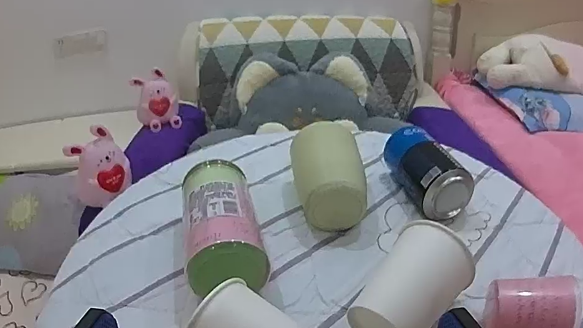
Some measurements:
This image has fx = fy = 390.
(1) Which side of the pale green cup @ x=330, y=180 is the blue can @ x=434, y=180 not on, right or left?
Solution: Left.
(2) To widen the gap between the pale green cup @ x=330, y=180 and the pink-green can @ x=222, y=236 by nudging only the pink-green can @ x=222, y=236, which side of the pink-green can @ x=222, y=236 do you touch, left or right, in the camera's view?
Solution: Right.
(3) If a zoomed-in crop is centered on the blue can @ x=434, y=180 and I want it on the pink-green can @ x=222, y=236 instead, which way do I slide the crop, right or left?
Solution: Left.
(4) Plotting raw top-origin pixel (x, y) centers on a standard y-up chart, which point sits nearer the chart's bottom, the pink-green can @ x=222, y=236 or the blue can @ x=434, y=180?
Solution: The blue can.
